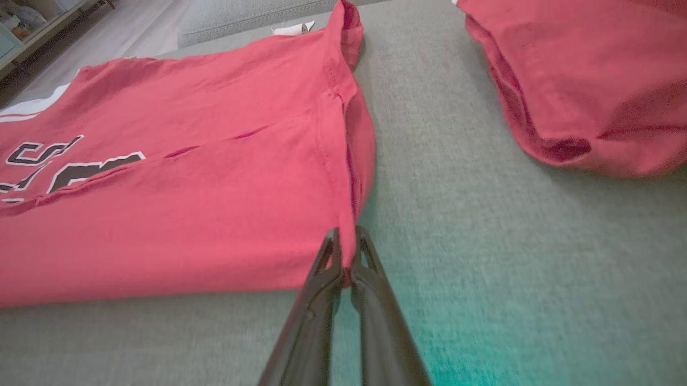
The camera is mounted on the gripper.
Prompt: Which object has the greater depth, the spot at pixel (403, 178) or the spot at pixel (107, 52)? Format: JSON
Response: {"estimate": "spot at pixel (107, 52)"}

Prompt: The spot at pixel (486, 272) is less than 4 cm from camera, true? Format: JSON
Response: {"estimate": false}

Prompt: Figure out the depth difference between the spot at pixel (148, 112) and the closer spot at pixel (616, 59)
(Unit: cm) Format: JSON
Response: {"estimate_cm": 9}

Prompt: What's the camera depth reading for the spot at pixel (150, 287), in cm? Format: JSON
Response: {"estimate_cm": 12}

